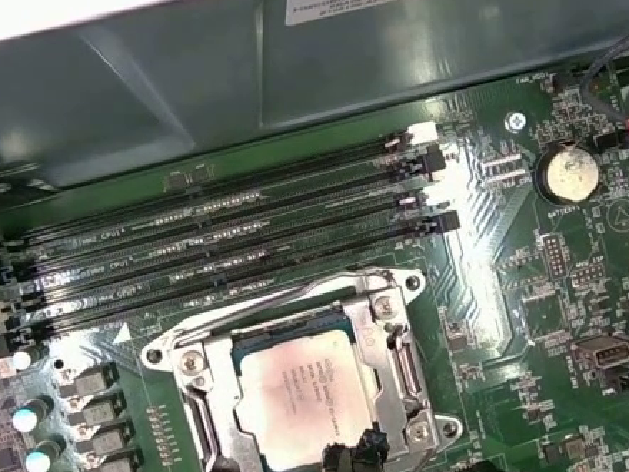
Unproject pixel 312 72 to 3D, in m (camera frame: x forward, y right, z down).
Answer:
(0.136, -0.001, -0.039)

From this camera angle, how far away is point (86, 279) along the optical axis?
193 mm

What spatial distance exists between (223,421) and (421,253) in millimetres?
92

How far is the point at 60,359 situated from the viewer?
195 millimetres

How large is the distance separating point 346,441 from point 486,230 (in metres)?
0.09

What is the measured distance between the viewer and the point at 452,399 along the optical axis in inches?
8.21

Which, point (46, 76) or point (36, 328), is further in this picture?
point (36, 328)

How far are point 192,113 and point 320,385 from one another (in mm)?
102

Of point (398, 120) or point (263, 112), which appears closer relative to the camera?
point (263, 112)

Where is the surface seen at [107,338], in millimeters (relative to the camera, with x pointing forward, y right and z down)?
(196, -72, 36)

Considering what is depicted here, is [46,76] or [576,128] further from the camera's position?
[576,128]

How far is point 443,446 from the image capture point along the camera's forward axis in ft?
0.68

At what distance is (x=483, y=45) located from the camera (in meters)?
0.15

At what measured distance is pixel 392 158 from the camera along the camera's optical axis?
20.1cm

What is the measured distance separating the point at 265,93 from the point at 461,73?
75 millimetres

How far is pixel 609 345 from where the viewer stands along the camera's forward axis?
7.97 inches

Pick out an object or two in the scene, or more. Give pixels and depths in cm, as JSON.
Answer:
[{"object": "cpu", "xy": [312, 389], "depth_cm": 19.5}, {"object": "motherboard", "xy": [548, 323], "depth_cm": 21.2}]

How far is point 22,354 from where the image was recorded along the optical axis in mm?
186
